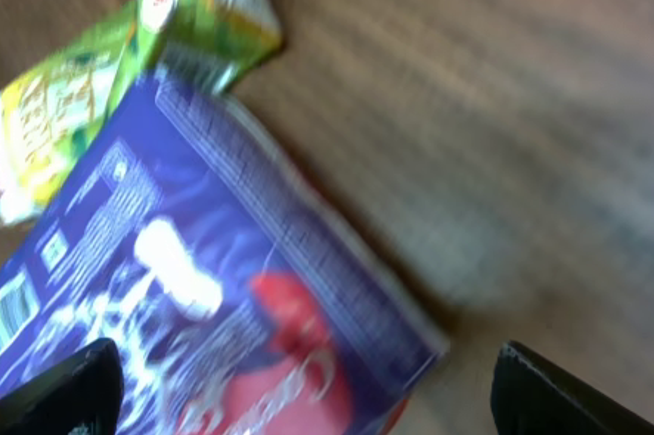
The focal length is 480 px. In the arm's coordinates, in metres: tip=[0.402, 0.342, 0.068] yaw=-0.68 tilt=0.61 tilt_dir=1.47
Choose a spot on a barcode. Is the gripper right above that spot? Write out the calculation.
Barcode: at (8, 311)
Going straight down, the gripper lands at: (329, 347)
Offset right in the picture ~ -0.107 m
Offset up in the picture ~ -0.001 m
Picture right, in the arm's axes = (cos(yaw), sin(yaw)) = (cos(-0.68), sin(-0.68)) = (0.778, -0.629)
Picture up, in the arm's axes = (-sin(yaw), cos(yaw)) = (0.629, 0.778)
Move = offset right * picture right + offset up * picture up = -0.107 * (0.778, -0.629) + (-0.001) * (0.629, 0.778) = (-0.084, 0.067) m
Goal = tip + move = (0.402, 0.342) + (-0.084, 0.067) = (0.318, 0.409) m
Distance to move = sqrt((-0.084)**2 + 0.067**2) = 0.107 m
Lined up (within 0.02 m)? 0.107 >= 0.02, so no
